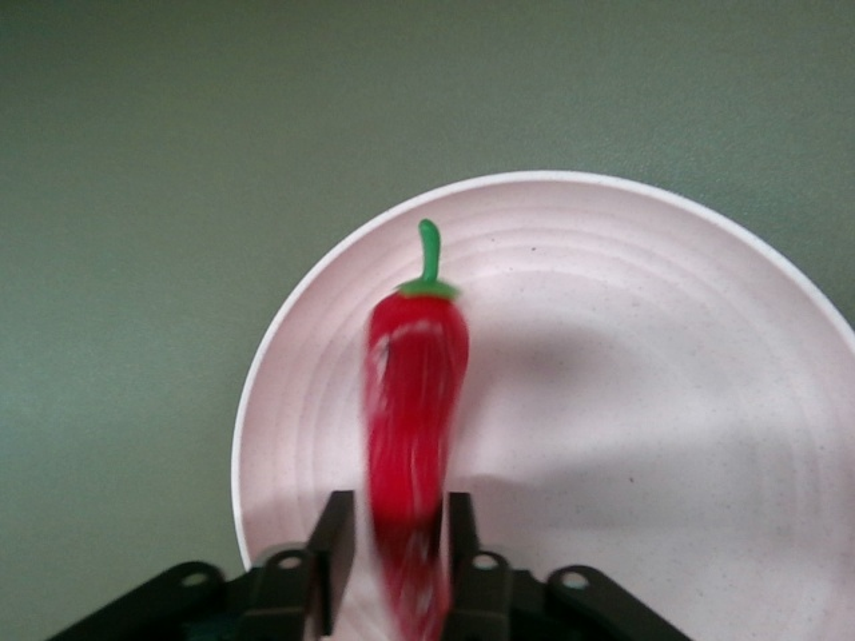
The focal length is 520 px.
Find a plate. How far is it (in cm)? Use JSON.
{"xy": [657, 413], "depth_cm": 16.4}
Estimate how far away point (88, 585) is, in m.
0.227
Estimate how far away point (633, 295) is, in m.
0.163
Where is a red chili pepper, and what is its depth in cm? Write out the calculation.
Pixel: (417, 354)
Edges: (367, 426), (450, 433)
Apparent span = sqrt((450 - 367)^2 + (433 - 426)^2) = 83 px
True span: about 2.4 cm
Distance = focal length * true span / apparent span = 520 * 2.4 / 83 = 15.0 cm
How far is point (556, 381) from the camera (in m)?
0.170
